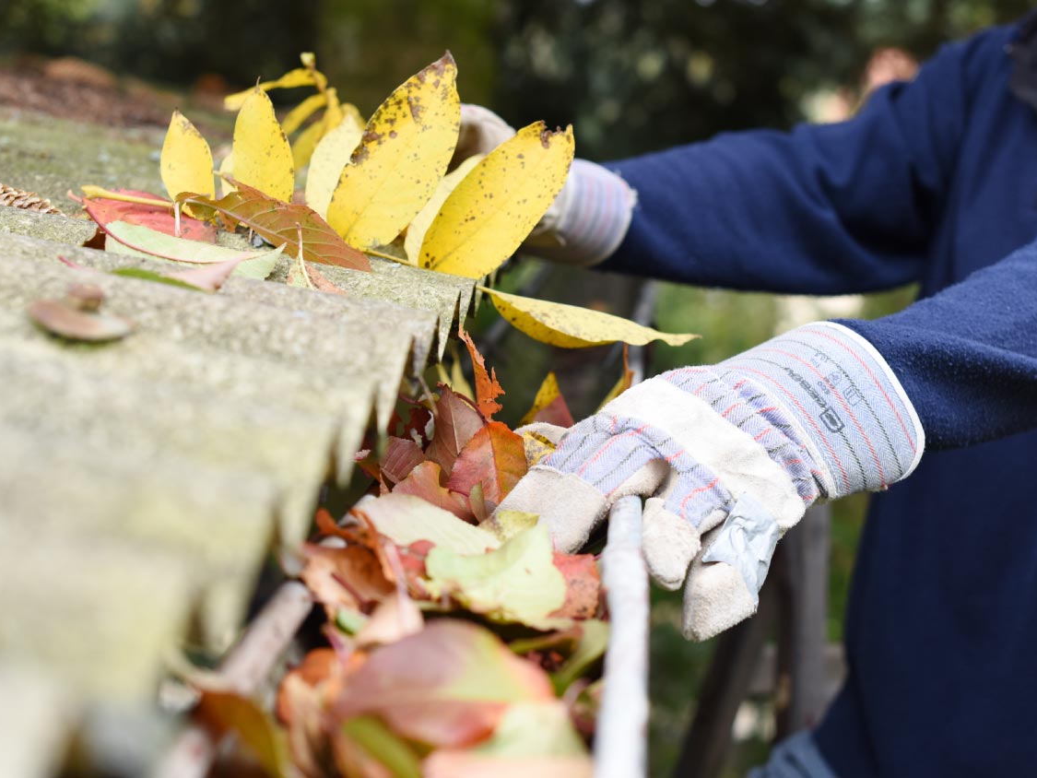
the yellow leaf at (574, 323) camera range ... 75.3 centimeters
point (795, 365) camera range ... 73.8 centimeters
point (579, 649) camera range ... 56.1 centimeters
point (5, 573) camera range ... 43.2 centimeters
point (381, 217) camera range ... 77.7 centimeters
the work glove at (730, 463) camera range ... 69.5 centimeters
